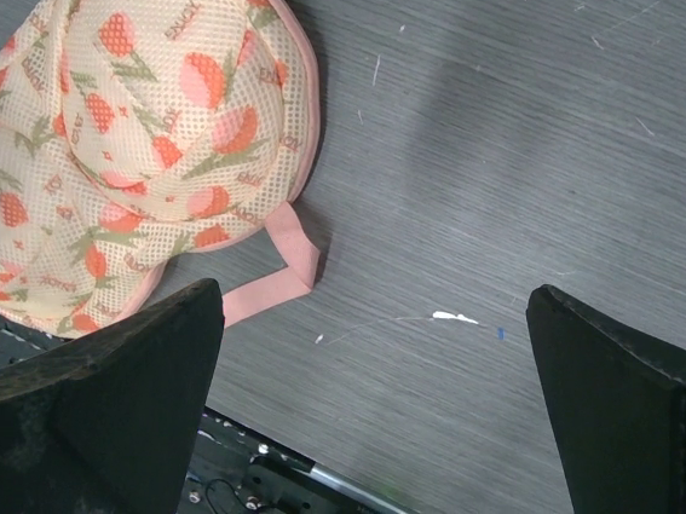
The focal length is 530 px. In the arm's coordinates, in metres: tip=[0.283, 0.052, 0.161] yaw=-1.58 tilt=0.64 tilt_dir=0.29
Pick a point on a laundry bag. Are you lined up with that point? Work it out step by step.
Laundry bag: pixel (114, 151)
Where the gripper would land if lowered straight down: (436, 191)
Gap right in the image ≈ -0.169 m
Gap up in the image ≈ 0.023 m
Image right, in the arm's axes = (cos(yaw), sin(yaw)) = (cos(-1.58), sin(-1.58)) = (-0.009, -1.000)
Image up, in the arm's axes = (-sin(yaw), cos(yaw)) = (1.000, -0.009)
Move = gap right × image right + gap up × image up = -0.169 × (-0.009, -1.000) + 0.023 × (1.000, -0.009) = (0.025, 0.169) m
Goal = tip + move = (0.283, 0.052) + (0.025, 0.169) = (0.308, 0.221) m
Length of the move = √(0.025² + 0.169²) = 0.171 m
Lined up (within 0.02 m)? 0.171 ≥ 0.02, so no
